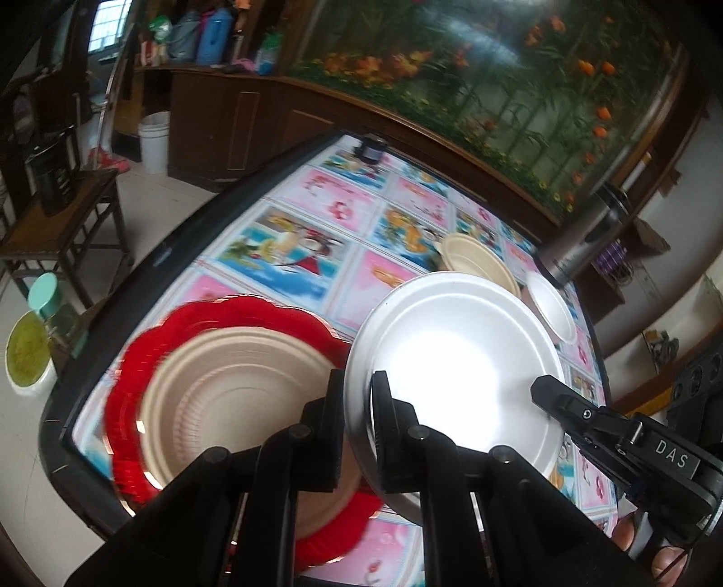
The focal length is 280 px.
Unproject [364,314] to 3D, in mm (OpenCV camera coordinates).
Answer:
(7, 9, 294)

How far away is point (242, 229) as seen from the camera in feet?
0.983

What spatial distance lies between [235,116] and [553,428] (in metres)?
1.550

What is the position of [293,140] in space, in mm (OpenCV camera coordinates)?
(-330, -842, 1213)

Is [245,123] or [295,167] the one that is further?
[245,123]

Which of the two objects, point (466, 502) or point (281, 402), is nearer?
point (466, 502)

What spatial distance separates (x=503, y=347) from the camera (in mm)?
154

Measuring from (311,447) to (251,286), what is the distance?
21.6cm

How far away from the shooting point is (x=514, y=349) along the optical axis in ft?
0.497

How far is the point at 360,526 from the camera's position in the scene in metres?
0.134

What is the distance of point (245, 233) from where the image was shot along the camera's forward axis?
0.976 feet

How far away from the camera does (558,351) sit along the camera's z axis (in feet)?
1.354

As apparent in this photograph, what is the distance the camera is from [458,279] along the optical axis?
0.460ft

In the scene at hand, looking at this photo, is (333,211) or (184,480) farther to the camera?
(333,211)

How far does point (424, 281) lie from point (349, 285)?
18.3cm

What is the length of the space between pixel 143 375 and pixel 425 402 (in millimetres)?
183

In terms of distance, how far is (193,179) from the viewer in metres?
1.291

